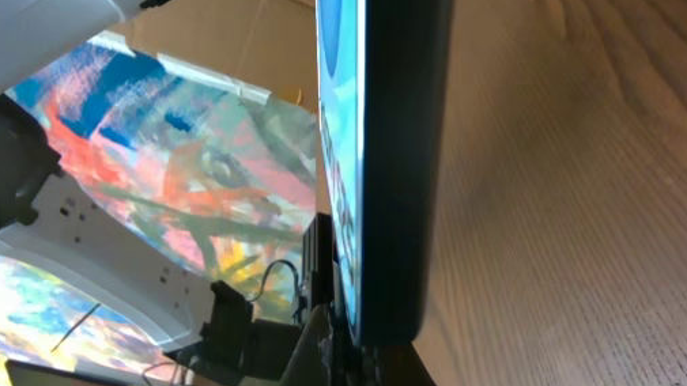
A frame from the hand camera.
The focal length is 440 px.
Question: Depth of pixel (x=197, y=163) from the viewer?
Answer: 106 centimetres.

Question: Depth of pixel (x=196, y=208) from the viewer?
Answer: 118 centimetres.

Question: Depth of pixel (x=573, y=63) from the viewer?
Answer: 28 centimetres.

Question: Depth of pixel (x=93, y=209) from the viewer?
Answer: 36 centimetres.

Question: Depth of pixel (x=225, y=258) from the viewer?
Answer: 133 centimetres.

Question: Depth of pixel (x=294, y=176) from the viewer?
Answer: 110 centimetres.

